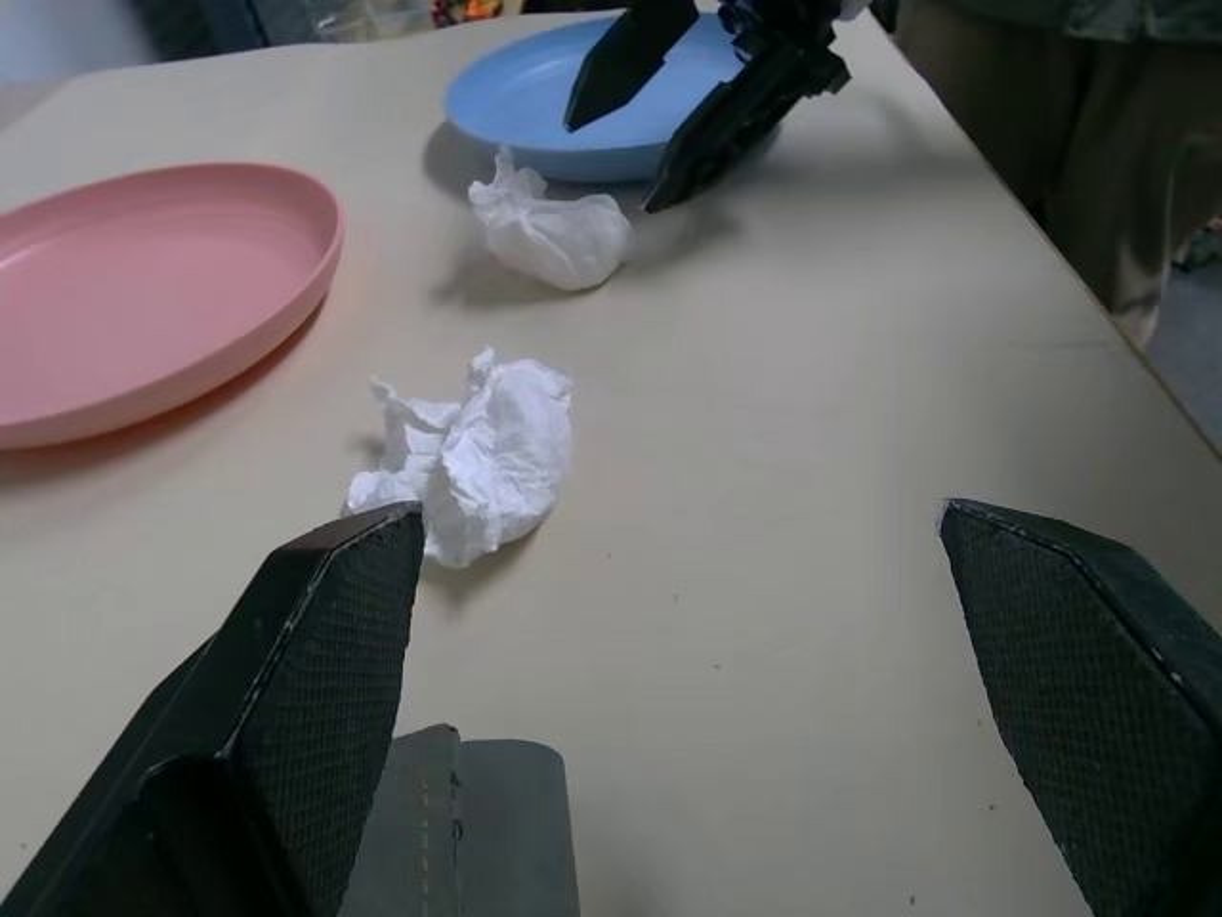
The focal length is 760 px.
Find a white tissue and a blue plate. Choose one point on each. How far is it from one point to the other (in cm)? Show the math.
White tissue: pixel (482, 459), depth ≈ 20.6 cm
Blue plate: pixel (506, 100), depth ≈ 43.6 cm
Difference in the image plane ≈ 21.3 cm
Depth difference = 43.6 - 20.6 = 23.0 cm
Straight-line distance = √(difference in the image plane² + depth difference²) = √(21.3² + 23.0²) = 31.3 cm
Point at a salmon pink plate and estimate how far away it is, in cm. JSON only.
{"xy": [243, 247], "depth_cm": 34.7}
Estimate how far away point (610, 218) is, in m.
0.290
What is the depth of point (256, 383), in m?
0.282
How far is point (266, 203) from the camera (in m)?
0.360
